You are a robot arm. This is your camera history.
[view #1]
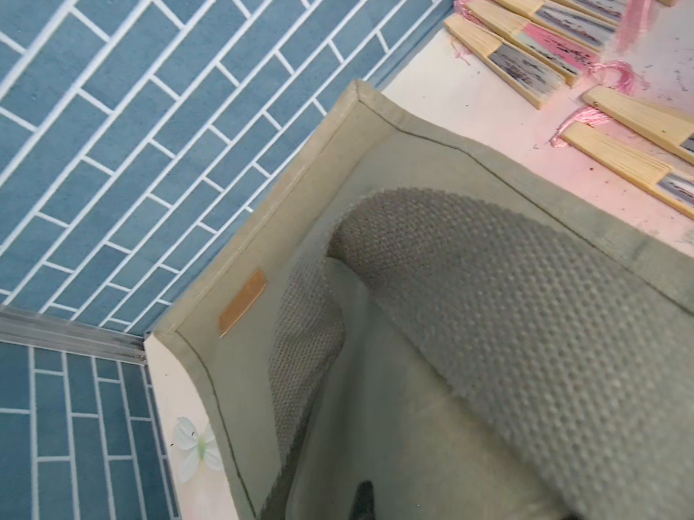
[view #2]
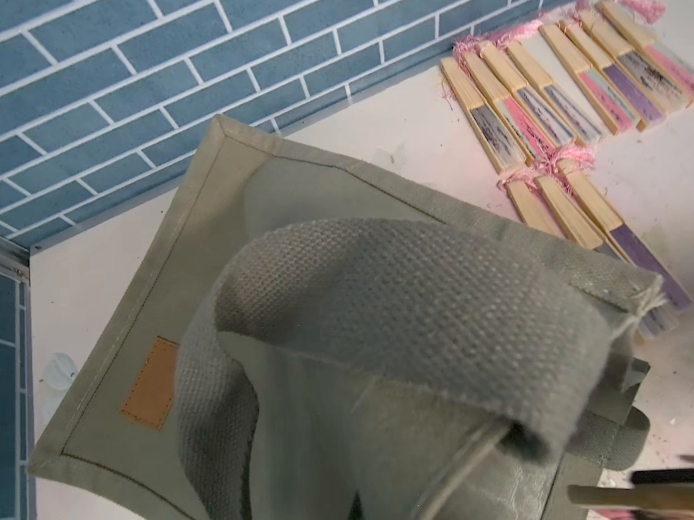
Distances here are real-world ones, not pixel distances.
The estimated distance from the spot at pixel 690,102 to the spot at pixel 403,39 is 0.39 meters.
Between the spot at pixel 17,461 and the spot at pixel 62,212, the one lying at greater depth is the spot at pixel 62,212.
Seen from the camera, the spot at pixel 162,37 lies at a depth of 0.47 meters.
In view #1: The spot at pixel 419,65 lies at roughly 0.54 meters from the camera.
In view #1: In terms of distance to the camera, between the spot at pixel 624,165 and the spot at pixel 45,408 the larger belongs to the spot at pixel 45,408.
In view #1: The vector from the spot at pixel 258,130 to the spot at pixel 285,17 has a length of 0.14 meters.
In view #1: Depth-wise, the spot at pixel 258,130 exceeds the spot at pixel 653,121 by 0.21 meters.
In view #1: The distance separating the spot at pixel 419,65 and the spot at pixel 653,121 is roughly 0.30 meters.
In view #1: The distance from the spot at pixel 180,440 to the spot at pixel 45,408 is 0.18 meters.
